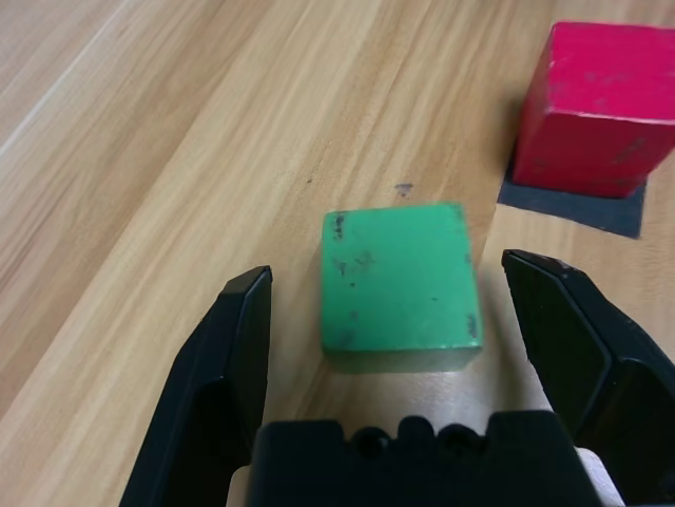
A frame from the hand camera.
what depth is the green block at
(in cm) ~11.5 cm
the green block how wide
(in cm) ~4.2 cm
